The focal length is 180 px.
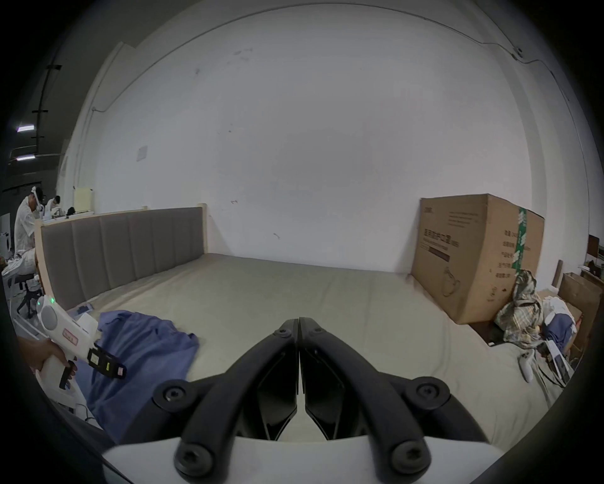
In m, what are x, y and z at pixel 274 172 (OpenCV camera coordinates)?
(-0.183, -0.459, 1.113)

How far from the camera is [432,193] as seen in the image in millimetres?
933

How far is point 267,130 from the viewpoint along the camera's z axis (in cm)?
106.4

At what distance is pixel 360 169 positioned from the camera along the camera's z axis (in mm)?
1005

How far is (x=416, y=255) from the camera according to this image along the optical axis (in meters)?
0.996

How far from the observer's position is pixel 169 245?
0.899m

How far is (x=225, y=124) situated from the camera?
110.8 centimetres

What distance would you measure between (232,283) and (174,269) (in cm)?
43.0

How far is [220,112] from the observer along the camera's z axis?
109.5cm

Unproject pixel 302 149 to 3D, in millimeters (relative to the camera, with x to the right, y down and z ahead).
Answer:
(2, -598, 1048)

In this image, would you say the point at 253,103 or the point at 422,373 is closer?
the point at 422,373

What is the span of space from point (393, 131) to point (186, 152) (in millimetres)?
1623

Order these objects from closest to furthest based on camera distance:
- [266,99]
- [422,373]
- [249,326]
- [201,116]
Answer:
1. [422,373]
2. [249,326]
3. [266,99]
4. [201,116]

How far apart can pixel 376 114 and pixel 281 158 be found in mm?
700

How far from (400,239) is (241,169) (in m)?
1.176

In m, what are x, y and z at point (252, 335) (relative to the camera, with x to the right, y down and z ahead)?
(-0.147, 0.272, 0.466)

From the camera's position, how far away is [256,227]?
1.206 m

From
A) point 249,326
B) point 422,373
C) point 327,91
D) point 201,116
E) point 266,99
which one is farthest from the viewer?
point 201,116

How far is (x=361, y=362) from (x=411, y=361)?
483mm

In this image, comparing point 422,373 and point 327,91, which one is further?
point 327,91

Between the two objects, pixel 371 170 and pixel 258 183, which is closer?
pixel 371 170

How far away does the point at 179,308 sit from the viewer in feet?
1.739

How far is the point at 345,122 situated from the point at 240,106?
802 millimetres
